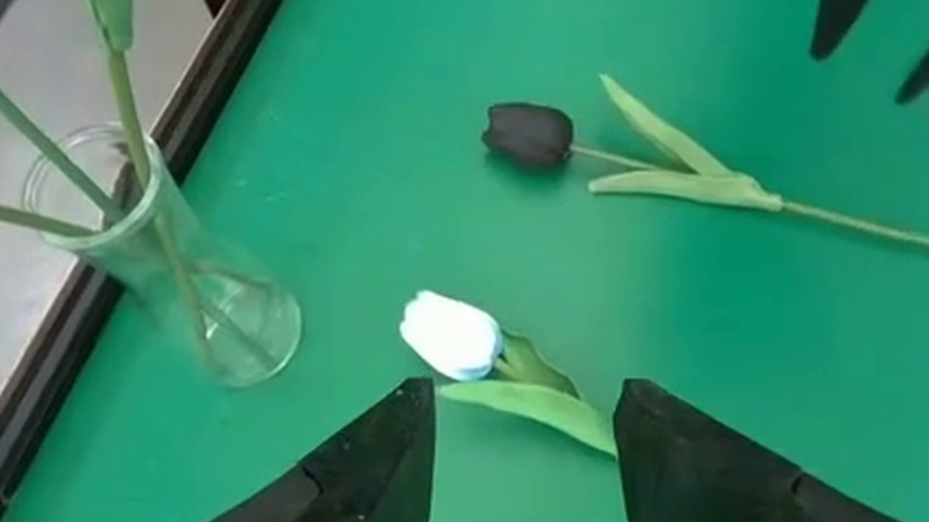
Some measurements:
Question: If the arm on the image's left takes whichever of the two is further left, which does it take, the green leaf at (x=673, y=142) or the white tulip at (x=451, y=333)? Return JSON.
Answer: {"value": "the white tulip"}

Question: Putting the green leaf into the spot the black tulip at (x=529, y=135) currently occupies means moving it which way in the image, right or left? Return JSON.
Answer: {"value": "left"}

